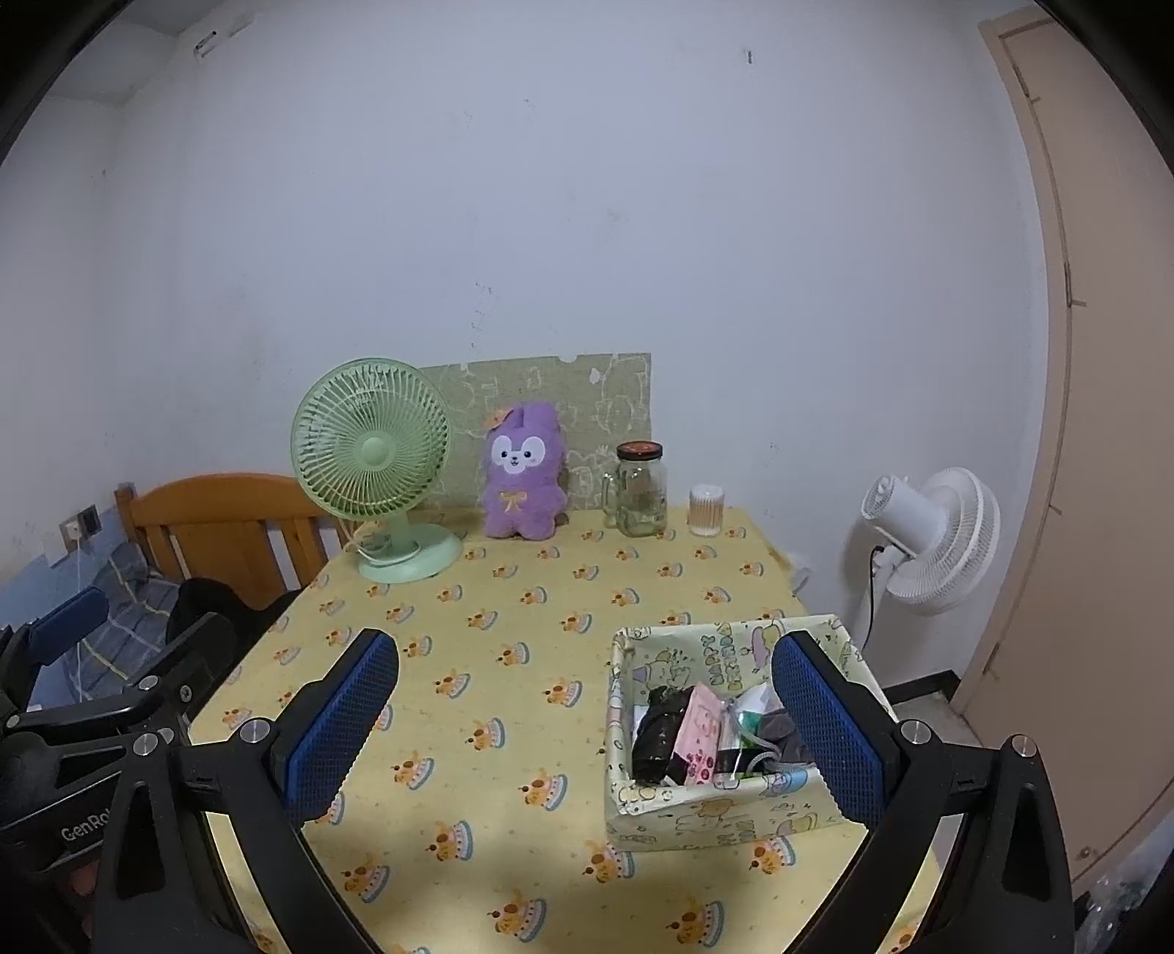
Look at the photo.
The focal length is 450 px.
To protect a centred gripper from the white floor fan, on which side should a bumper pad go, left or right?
Right.
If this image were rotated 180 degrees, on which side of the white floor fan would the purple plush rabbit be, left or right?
Right.
